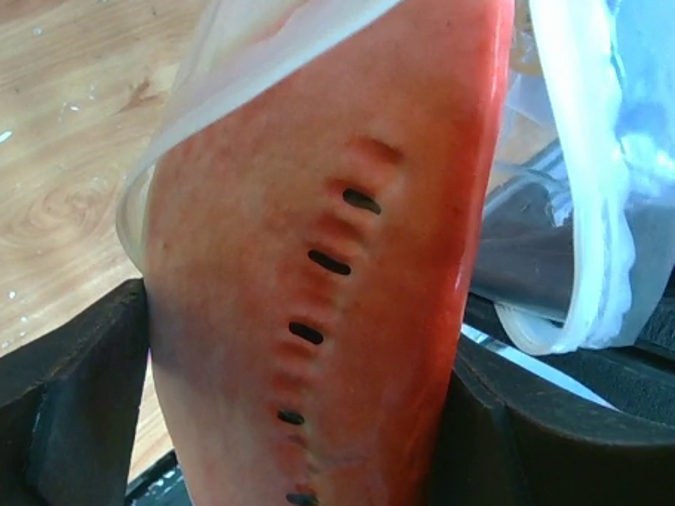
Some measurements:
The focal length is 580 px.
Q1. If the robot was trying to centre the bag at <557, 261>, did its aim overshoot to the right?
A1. no

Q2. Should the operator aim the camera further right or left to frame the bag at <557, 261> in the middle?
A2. right

